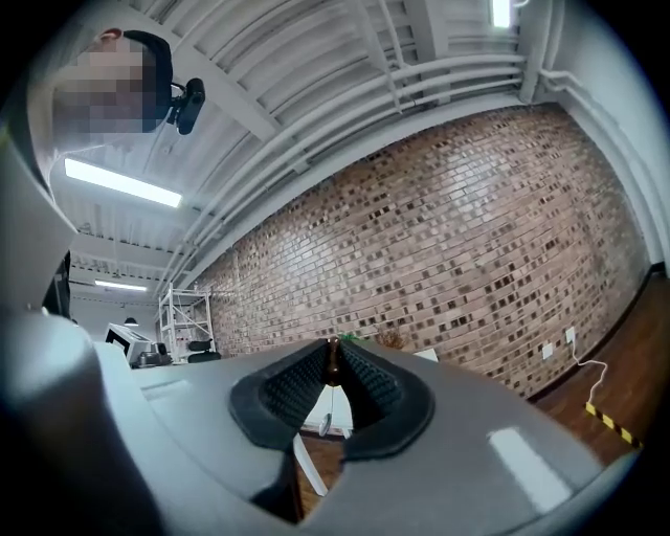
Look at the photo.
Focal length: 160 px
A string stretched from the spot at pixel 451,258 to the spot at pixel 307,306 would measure 1.13 metres.
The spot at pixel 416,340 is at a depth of 0.90 metres.
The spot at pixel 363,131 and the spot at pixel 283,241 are 1.39 metres apart.
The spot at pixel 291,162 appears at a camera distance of 1.29 metres.
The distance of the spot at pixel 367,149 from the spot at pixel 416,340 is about 1.61 metres.
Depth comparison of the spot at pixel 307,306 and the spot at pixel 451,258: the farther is the spot at pixel 307,306.
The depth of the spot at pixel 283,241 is 1.52 metres.
